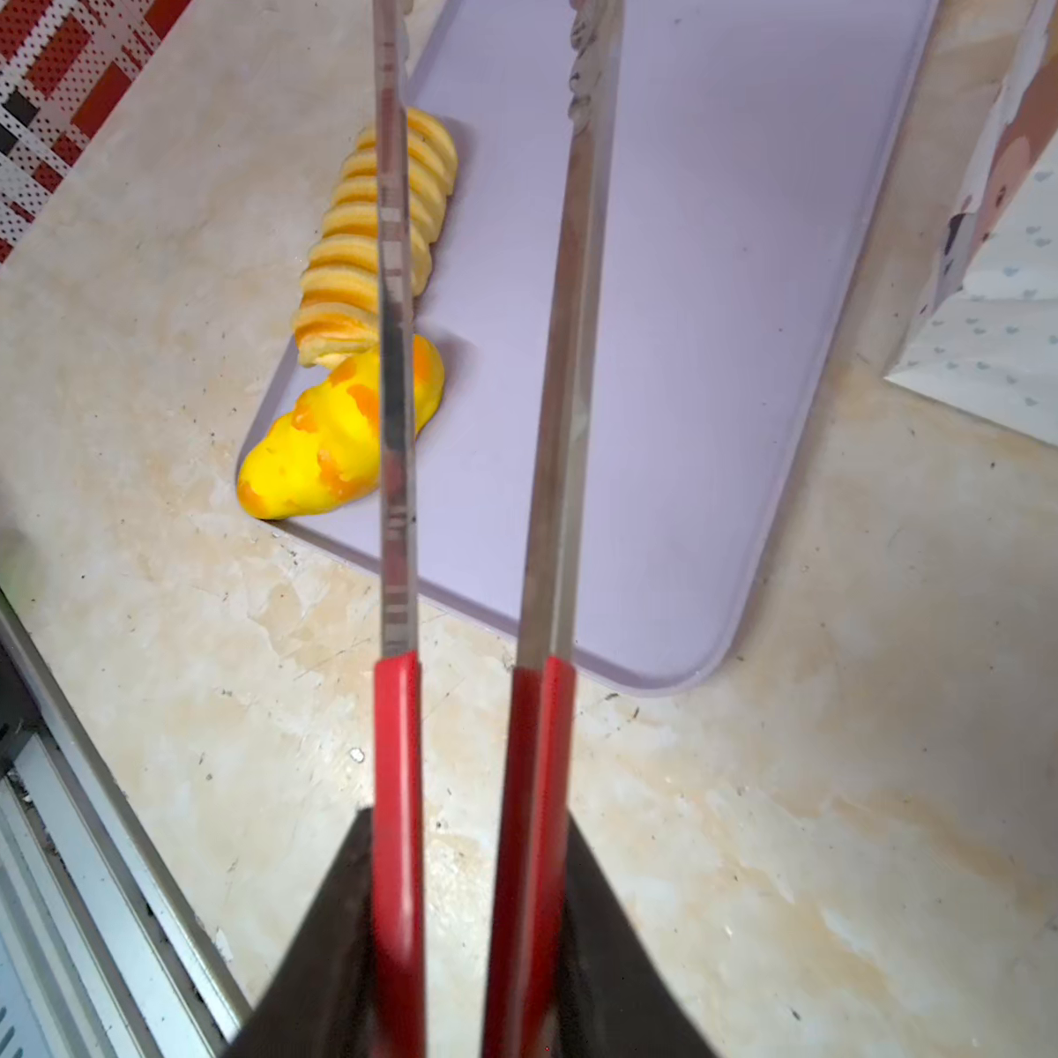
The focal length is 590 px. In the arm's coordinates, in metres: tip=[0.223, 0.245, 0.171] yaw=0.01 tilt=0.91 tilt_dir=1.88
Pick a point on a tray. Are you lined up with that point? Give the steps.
Tray: pixel (764, 90)
Where the gripper would land if lowered vertically: (599, 805)
Error right in the picture ≈ 0.109 m
Error up in the picture ≈ 0.299 m
Picture right, in the arm's axes = (cos(yaw), sin(yaw)) = (cos(0.01), sin(0.01)) = (1.000, 0.010)
Picture up, in the arm's axes = (-sin(yaw), cos(yaw)) = (-0.010, 1.000)
Move = error right × picture right + error up × picture up = 0.109 × (1.000, 0.010) + 0.299 × (-0.010, 1.000) = (0.106, 0.300) m
Goal = tip + move = (0.223, 0.245) + (0.106, 0.300) = (0.329, 0.545) m
Distance to move = √(0.106² + 0.300²) = 0.318 m
Lined up (within 0.02 m)? 0.318 ≥ 0.02, so no
